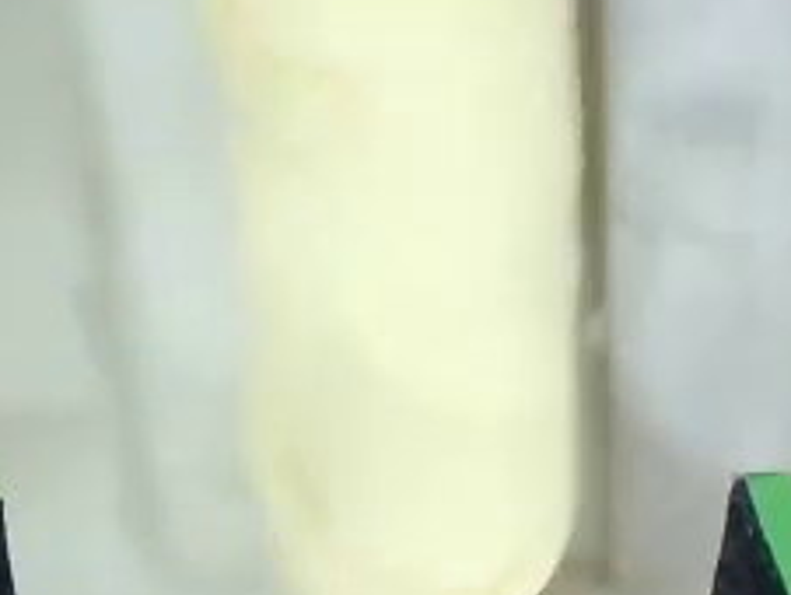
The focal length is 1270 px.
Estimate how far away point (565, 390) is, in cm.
26.8
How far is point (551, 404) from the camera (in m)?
0.263
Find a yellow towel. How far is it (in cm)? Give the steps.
Pixel: (390, 173)
Opposite edges: (231, 161), (583, 126)
Apparent size = √((583 - 231)² + (161 - 126)²) = 354 px
Physical size ≈ 7.1 cm
Distance = focal length · physical size / apparent size = 1270 · 7.1 / 354 = 25.5 cm
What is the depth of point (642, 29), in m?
0.302
